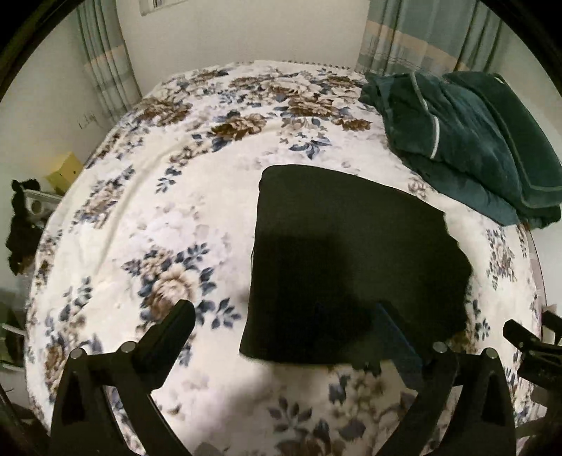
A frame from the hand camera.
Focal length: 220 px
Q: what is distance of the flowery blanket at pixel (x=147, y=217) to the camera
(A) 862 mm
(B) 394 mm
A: B
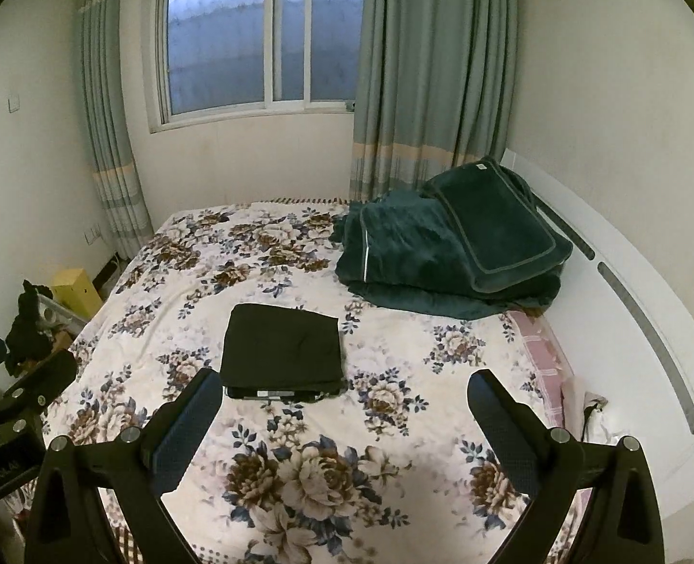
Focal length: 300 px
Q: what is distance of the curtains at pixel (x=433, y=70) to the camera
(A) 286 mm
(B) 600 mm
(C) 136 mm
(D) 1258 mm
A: D
